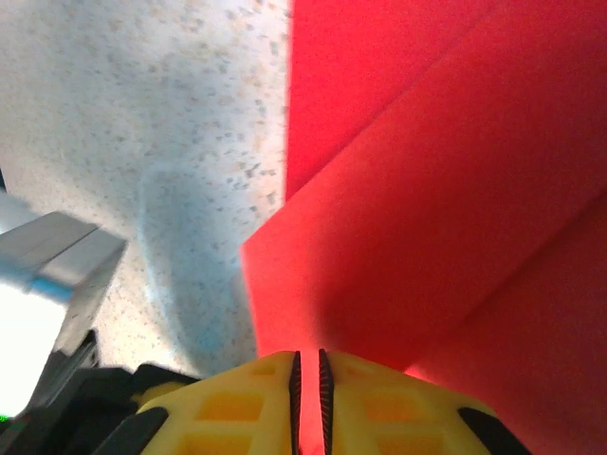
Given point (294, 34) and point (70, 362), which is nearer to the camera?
point (294, 34)

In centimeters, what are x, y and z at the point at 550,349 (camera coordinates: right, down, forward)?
(4.7, 2.2, 7.0)

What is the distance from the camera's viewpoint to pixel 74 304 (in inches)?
3.56

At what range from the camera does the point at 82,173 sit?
254 millimetres

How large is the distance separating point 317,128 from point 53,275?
73mm

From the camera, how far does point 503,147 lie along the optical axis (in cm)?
6.6

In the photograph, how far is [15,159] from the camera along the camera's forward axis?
0.423 meters

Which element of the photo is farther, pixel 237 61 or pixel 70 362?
pixel 70 362

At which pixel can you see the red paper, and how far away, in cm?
[427, 218], 7.9 cm

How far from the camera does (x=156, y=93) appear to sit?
0.502 ft

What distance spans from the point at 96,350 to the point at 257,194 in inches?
4.41

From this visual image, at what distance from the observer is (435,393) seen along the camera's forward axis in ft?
0.220

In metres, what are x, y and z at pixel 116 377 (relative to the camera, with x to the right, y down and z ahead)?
(-0.070, 0.055, 0.137)

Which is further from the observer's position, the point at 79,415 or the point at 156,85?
the point at 156,85

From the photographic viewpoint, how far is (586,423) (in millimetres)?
69

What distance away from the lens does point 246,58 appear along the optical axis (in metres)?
0.110

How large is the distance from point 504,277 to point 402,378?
0.092ft
